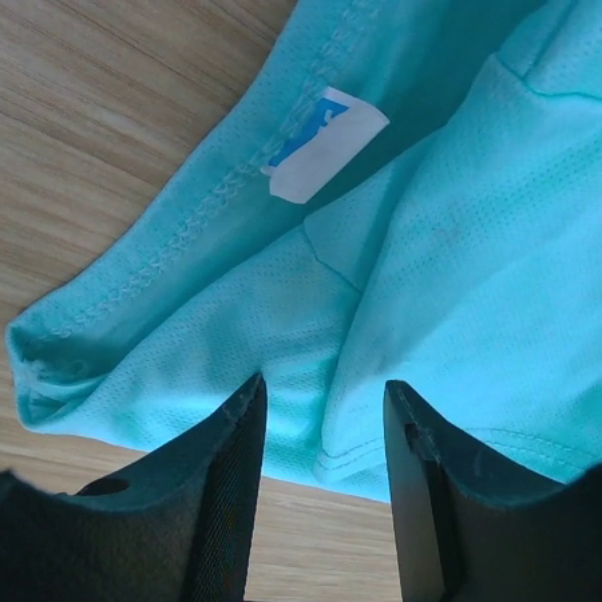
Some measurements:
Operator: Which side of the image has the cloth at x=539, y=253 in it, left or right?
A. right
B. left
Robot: A. right
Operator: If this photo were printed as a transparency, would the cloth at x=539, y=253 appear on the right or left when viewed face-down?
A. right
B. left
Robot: B. left
